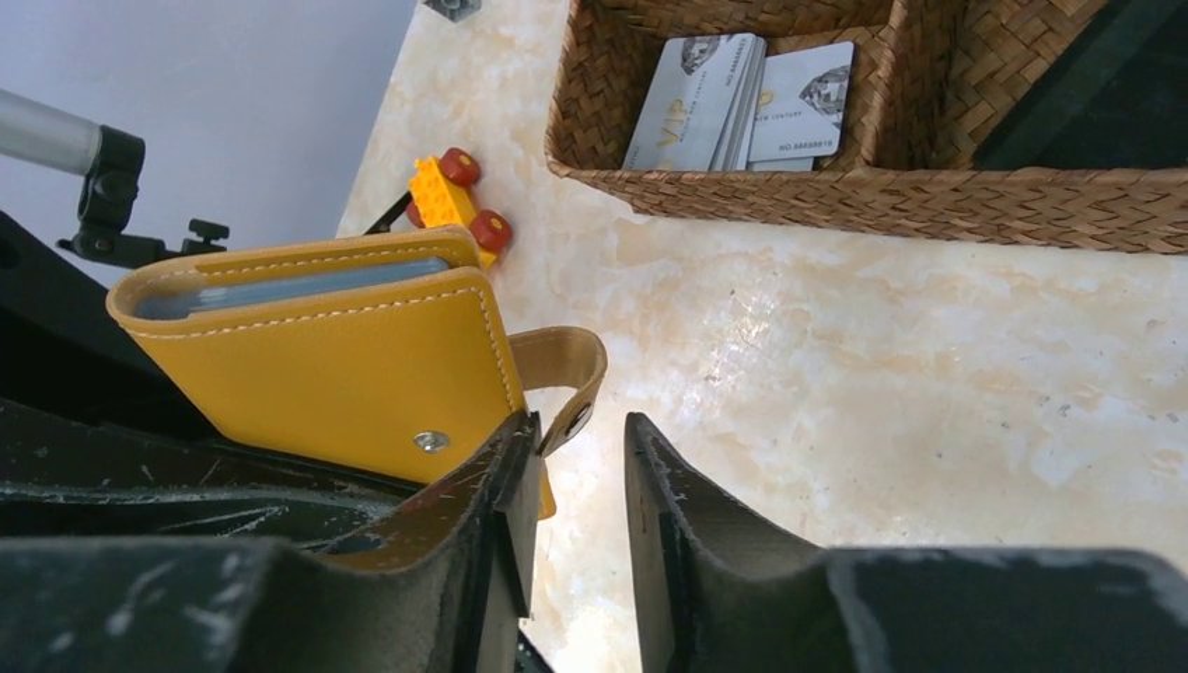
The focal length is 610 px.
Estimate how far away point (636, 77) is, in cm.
33.2
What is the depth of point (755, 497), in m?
0.289
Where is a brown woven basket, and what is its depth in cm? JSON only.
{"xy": [954, 55], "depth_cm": 24.7}
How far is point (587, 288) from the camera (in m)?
0.366
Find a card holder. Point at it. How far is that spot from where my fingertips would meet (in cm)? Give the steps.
Where the fingertips would meet: at (578, 424), depth ≈ 14.9 cm
Card holder: at (369, 375), depth ≈ 13.1 cm
Forward = object depth − fingertip depth = 13.1 − 14.9 = -1.8 cm
Right of the fingertips ≈ -4.5 cm
Down from the fingertips ≈ -1.3 cm
Straight-line distance = √(forward² + right² + down²) = √((-1.8)² + (-4.5)² + (-1.3)²) = 5.0 cm
